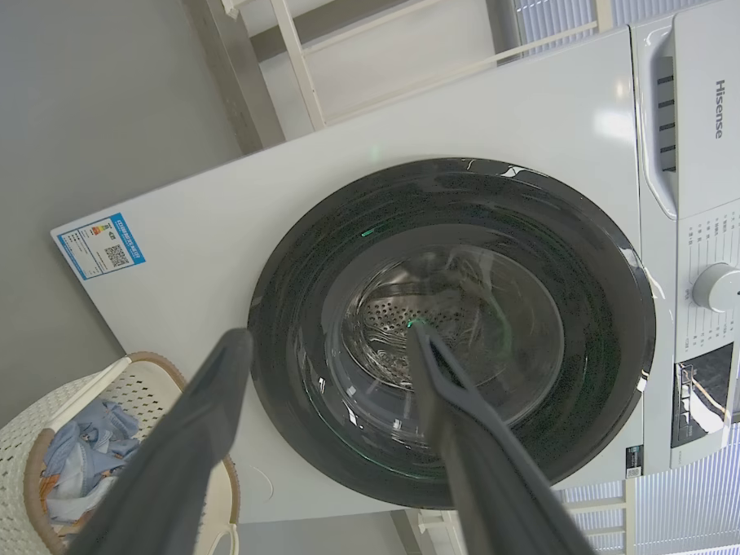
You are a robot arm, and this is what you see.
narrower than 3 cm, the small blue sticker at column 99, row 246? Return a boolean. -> false
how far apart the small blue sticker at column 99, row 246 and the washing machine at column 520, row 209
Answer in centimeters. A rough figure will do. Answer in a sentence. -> From the small blue sticker at column 99, row 246 to the washing machine at column 520, row 209 it is 48 cm.
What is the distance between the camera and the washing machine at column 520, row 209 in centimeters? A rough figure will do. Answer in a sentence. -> The distance from the camera to the washing machine at column 520, row 209 comes out to 38 cm.
